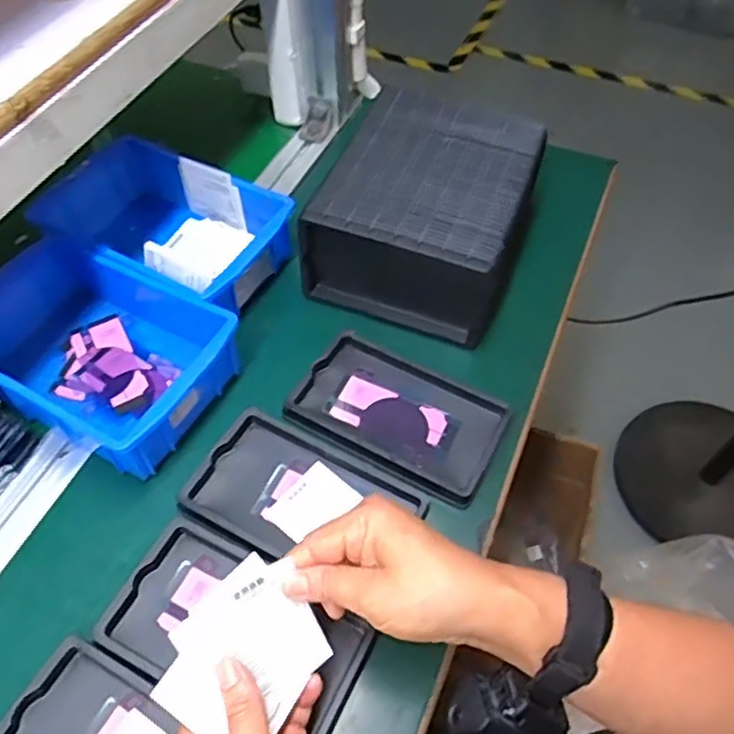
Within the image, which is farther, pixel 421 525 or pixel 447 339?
pixel 447 339

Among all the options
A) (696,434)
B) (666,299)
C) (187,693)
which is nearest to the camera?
(187,693)

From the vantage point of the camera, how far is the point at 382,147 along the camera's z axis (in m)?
0.572

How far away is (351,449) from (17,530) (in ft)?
0.824

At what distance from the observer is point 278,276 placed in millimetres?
609

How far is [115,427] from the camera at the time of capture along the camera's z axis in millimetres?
509

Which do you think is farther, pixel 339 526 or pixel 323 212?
pixel 323 212

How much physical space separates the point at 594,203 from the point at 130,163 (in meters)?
0.456

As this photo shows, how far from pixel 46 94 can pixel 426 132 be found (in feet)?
1.023

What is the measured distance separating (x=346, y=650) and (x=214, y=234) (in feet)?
1.244

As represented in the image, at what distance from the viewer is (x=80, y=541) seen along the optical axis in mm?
476

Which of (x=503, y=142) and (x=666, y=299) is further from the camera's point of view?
(x=666, y=299)

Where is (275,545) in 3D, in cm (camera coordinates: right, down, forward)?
(-6.3, 12.2, 45.9)

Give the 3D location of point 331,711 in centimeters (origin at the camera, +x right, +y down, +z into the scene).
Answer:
(-2.1, 20.0, 39.0)

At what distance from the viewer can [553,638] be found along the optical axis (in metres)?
0.348

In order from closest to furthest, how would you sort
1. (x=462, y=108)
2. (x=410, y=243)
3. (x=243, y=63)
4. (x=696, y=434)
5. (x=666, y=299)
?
(x=410, y=243), (x=243, y=63), (x=696, y=434), (x=666, y=299), (x=462, y=108)

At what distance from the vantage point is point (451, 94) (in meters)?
2.128

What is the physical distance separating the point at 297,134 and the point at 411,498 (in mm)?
444

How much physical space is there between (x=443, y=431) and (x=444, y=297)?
0.412ft

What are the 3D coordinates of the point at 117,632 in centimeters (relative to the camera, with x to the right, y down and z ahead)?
(-15.8, 16.8, 42.7)

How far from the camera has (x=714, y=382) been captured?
1.155 m

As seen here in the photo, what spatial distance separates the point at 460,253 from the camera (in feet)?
1.665

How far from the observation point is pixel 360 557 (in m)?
0.368
